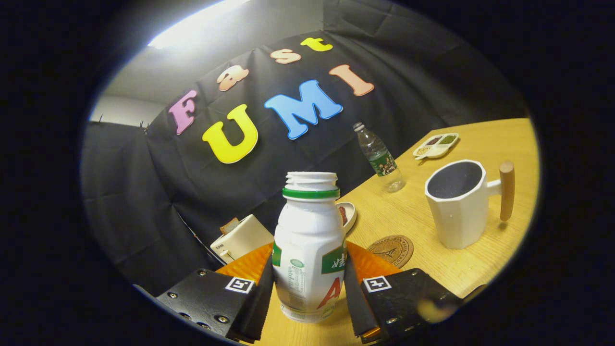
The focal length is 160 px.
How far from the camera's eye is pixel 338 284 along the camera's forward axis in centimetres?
9.5

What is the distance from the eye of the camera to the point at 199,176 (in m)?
0.700

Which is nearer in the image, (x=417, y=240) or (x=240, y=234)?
(x=417, y=240)

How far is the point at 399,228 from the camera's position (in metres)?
0.248

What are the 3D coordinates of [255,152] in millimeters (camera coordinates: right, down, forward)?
(-273, -145, 711)

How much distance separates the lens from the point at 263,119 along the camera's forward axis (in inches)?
27.45

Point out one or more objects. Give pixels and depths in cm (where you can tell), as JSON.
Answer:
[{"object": "coaster", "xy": [391, 250], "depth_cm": 20.0}, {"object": "bottle", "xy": [310, 247], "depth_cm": 9.0}, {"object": "cup", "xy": [459, 204]}]

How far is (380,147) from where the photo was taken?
37.1cm

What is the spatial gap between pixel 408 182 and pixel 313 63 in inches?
33.88

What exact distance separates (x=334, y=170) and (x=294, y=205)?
0.640 metres

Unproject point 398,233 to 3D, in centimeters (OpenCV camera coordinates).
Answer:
(15.1, 11.2, 23.6)

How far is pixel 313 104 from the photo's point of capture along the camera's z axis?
698mm

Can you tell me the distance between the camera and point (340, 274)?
0.315 feet

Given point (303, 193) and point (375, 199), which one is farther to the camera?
point (375, 199)

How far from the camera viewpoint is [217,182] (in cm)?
71.0

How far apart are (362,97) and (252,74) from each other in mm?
644

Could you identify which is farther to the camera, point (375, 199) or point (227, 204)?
point (227, 204)

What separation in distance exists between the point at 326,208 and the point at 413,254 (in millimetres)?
184
